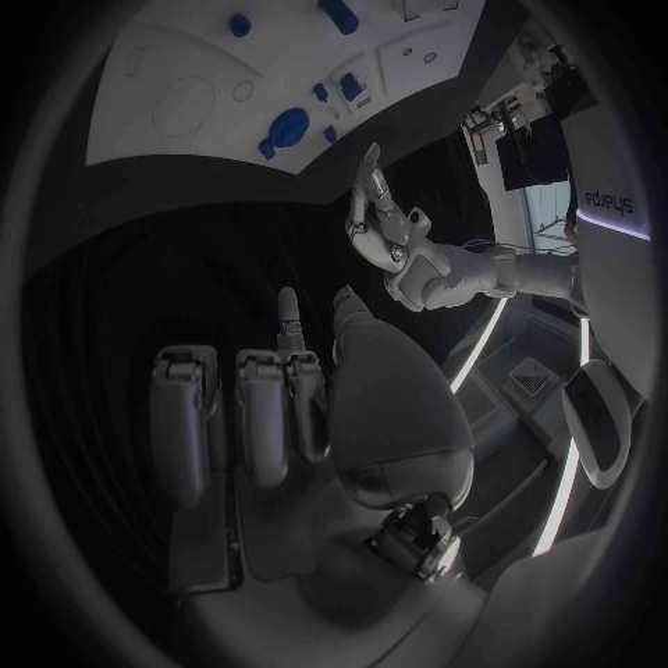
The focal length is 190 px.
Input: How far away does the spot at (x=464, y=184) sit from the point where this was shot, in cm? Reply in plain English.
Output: The camera is separated from the spot at (x=464, y=184) by 111.9 cm.
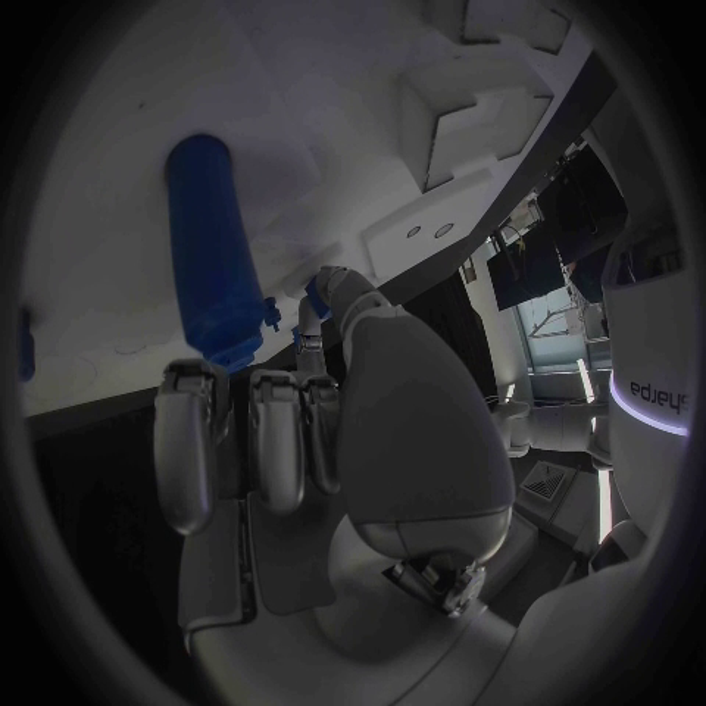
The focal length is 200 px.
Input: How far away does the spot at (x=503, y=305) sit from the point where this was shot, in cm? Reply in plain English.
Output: The camera is separated from the spot at (x=503, y=305) by 118.6 cm.
